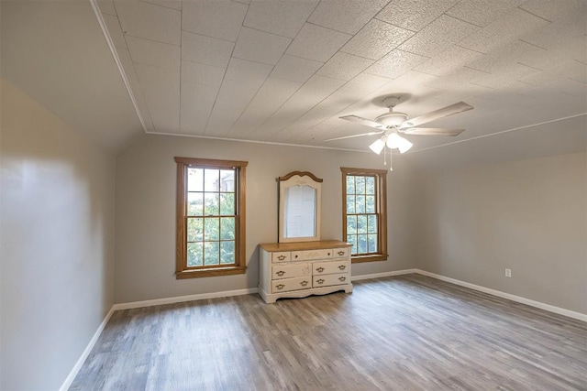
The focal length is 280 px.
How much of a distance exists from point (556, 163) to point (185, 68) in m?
4.71

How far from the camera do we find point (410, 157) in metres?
5.37

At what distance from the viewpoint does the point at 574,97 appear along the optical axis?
252cm

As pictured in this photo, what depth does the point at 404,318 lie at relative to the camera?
355 centimetres

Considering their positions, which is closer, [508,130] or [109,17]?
[109,17]

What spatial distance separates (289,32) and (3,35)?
1.33 m

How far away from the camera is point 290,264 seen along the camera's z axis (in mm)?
4207

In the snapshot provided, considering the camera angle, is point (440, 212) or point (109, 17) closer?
point (109, 17)

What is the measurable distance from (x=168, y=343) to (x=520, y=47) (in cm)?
381

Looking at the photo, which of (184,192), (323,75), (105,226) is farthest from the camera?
(184,192)

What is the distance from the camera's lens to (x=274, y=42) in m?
1.71

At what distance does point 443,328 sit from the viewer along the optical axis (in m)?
3.26

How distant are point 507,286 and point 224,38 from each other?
510cm

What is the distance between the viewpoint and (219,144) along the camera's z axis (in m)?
4.31

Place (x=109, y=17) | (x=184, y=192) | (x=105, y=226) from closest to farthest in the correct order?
(x=109, y=17) < (x=105, y=226) < (x=184, y=192)

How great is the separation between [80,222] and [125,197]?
1.40 meters

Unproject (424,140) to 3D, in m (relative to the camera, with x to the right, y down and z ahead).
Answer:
(1.98, -0.84, 4.27)

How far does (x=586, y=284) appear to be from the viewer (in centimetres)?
352

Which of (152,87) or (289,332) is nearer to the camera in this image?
(152,87)

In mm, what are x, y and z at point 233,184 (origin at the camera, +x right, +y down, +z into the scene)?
(-966, -177, 4527)

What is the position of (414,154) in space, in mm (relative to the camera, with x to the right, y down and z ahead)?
(2224, -761, 5191)

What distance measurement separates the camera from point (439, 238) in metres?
5.39

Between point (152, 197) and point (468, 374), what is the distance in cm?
409
